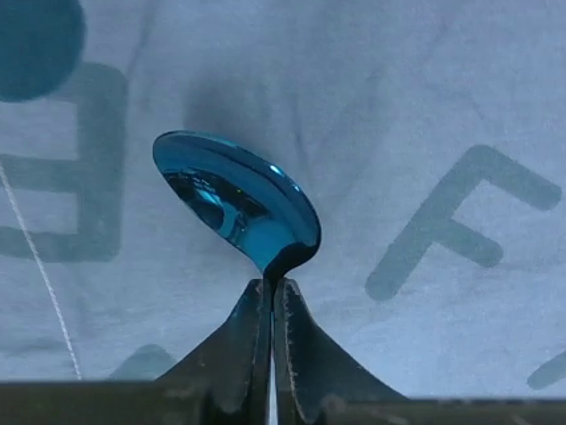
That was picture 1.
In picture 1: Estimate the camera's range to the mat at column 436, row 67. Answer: 13.1 cm
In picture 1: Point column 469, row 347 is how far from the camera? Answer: 18.0 cm
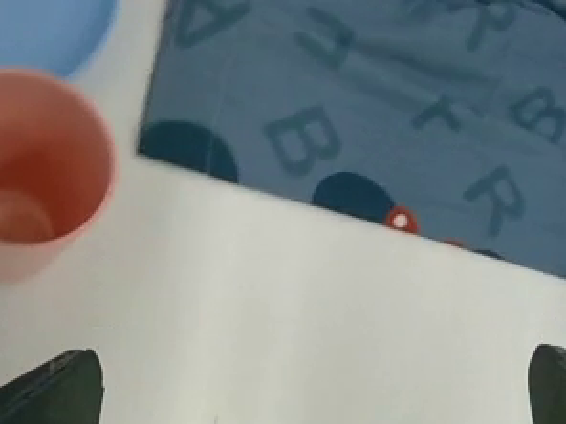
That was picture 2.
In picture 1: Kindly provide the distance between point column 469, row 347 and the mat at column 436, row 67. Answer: 10.0 cm
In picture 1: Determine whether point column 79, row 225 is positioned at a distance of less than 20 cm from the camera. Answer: Yes
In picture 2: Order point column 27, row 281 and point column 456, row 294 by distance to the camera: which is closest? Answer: Point column 27, row 281
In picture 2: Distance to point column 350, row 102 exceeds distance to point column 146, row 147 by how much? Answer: 8.0 cm
